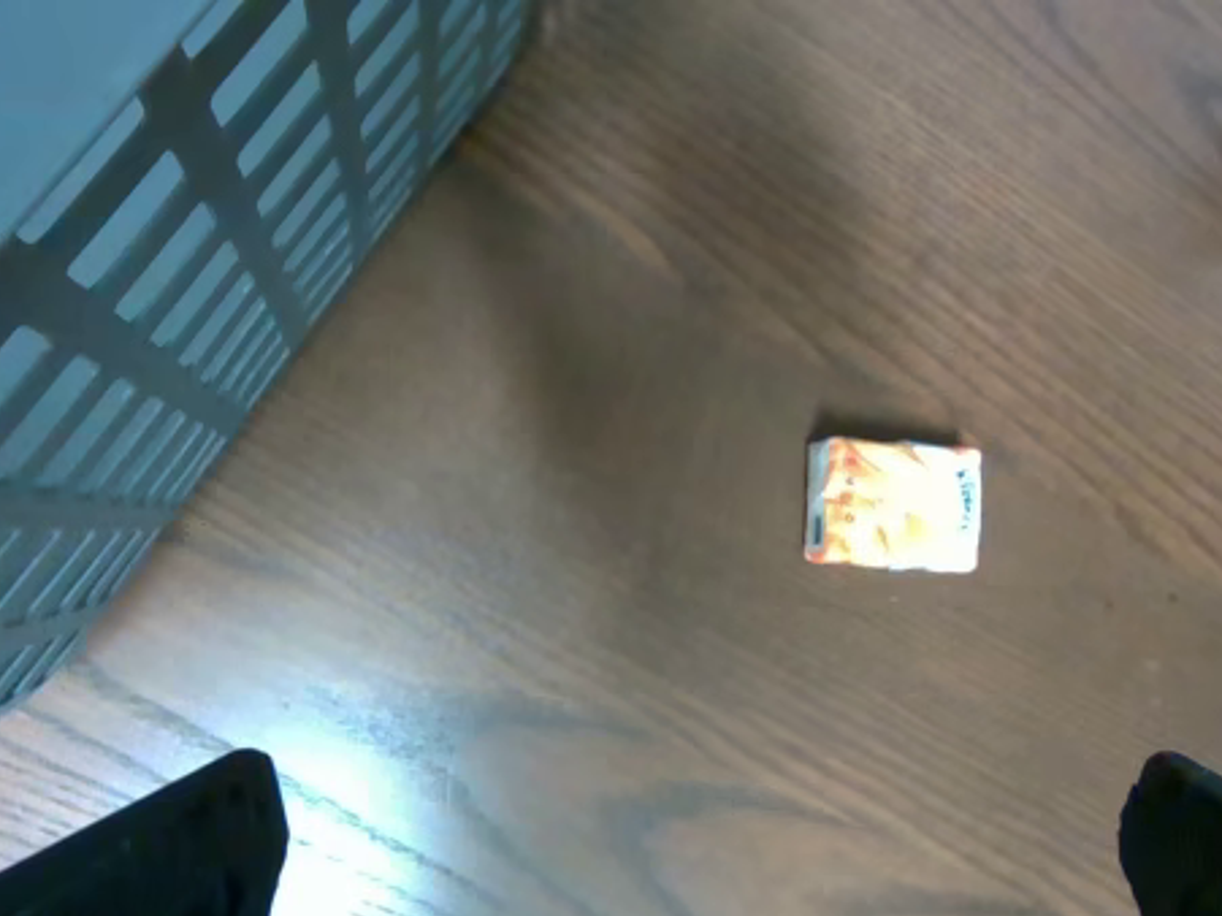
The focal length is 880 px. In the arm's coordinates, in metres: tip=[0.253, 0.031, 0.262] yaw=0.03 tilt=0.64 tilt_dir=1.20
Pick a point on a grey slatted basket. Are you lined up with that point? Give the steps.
Grey slatted basket: at (33, 418)
Spot straight below the gripper: (509, 656)
Error right in the picture: about -0.106 m
Error up in the picture: about 0.056 m
Picture right, in the arm's axes = (cos(yaw), sin(yaw)) = (cos(0.03), sin(0.03)) = (1.000, 0.030)
Picture up, in the arm's axes = (-sin(yaw), cos(yaw)) = (-0.030, 1.000)
Move = error right * picture right + error up * picture up = -0.106 * (1.000, 0.030) + 0.056 * (-0.030, 1.000) = (-0.108, 0.053) m
Target = tip + move = (0.253, 0.031) + (-0.108, 0.053) = (0.145, 0.084) m
Length of the move = sqrt((-0.108)^2 + 0.053^2) = 0.120 m
Lined up (within 0.02 m)? 0.120 >= 0.02, so no
